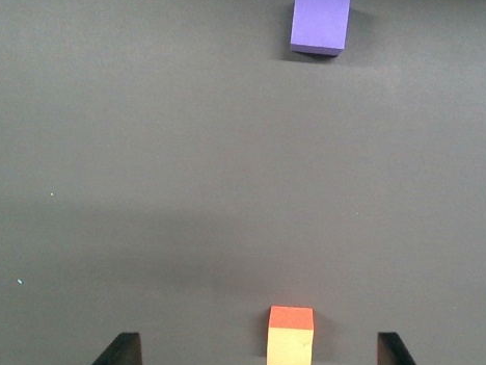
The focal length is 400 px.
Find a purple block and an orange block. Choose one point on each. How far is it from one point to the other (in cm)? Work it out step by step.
Purple block: pixel (320, 9), depth ≈ 44.4 cm
Orange block: pixel (290, 322), depth ≈ 54.6 cm
Difference across the image ≈ 37.8 cm
Depth difference = 54.6 - 44.4 = 10.2 cm
Total distance = √(difference across the image² + depth difference²) = √(37.8² + 10.2²) = 39.2 cm
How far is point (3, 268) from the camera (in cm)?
59.8
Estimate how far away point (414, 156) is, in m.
0.532
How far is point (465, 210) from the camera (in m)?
0.545
